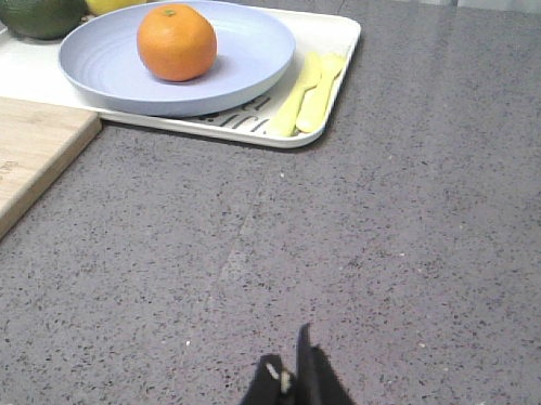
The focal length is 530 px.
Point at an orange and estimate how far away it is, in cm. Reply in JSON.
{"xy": [177, 40], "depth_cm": 47.6}
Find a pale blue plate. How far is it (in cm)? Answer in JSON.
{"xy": [100, 62], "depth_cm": 54.3}
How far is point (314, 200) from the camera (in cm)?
39.9
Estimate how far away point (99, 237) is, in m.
0.370
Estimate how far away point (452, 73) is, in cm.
55.0
